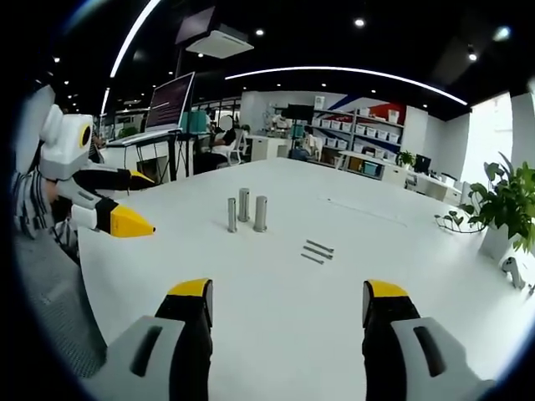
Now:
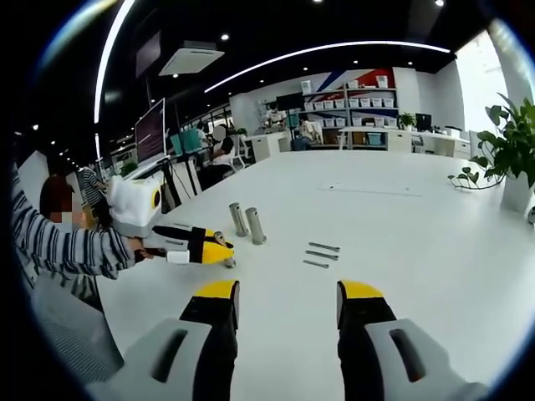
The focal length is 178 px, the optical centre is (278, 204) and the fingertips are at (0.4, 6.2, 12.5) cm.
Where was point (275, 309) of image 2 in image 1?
[272, 291]
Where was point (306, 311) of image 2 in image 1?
[302, 297]
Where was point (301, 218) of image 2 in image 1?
[300, 218]
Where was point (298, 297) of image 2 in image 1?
[294, 284]
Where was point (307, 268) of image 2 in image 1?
[304, 262]
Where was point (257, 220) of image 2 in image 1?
[265, 209]
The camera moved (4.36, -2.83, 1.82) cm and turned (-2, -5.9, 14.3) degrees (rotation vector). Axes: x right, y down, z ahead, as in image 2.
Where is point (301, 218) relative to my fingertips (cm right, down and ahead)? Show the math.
Match in image 1: (300, 218)
Lens distortion: small
Without the rotation = (300, 218) rotated by (2, 5.9, -14.3) degrees = (321, 204)
Disparity in x = 321 - 301 = 20 px
Pixels from centre = 321 - 278 = 43 px
Depth = (focal length * move right - pixels from centre * move ahead) / disparity = (178 * 4.36 - 43 * 1.82) / 20 = (776.08 - 78.26) / 20 = 697.82 / 20 = 34.9 cm
Right of the camera = (x - centre x) * depth / focal length = (301 - 278) * 34.9 / 178 = 4.5 cm
Down from the camera = (y - centre y) * depth / focal length = (218 - 204) * 34.9 / 178 = 2.7 cm
From the fingertips = (right, down, depth) - fingertips = (4.5, 2.7, 34.9) - (0.4, 6.2, 12.5) = (4.1, -3.5, 22.4) cm
Would closing now pinch that exact spot? no
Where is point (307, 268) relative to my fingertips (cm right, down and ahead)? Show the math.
Match in image 1: (304, 262)
Lens distortion: small
Without the rotation = (304, 262) rotated by (2, 5.9, -14.3) degrees = (336, 246)
Disparity in x = 336 - 307 = 29 px
Pixels from centre = 336 - 278 = 58 px
Depth = (focal length * move right - pixels from centre * move ahead) / disparity = (178 * 4.36 - 58 * 1.82) / 29 = (776.08 - 105.56) / 29 = 670.52 / 29 = 23.1 cm
Right of the camera ≈ 4.1 cm
Down from the camera ≈ 8.9 cm
From the fingertips = (right, down, depth) - fingertips = (4.1, 8.9, 23.1) - (0.4, 6.2, 12.5) = (3.7, 2.7, 10.6) cm
Would closing now pinch that exact spot? no
